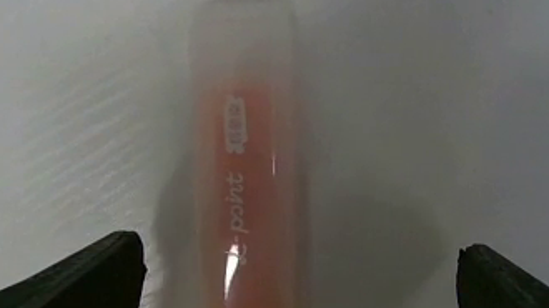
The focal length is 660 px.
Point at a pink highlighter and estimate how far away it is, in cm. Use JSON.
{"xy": [243, 35], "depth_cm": 15.3}
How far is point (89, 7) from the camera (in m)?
0.154
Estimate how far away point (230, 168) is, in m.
0.156
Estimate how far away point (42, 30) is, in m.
0.156
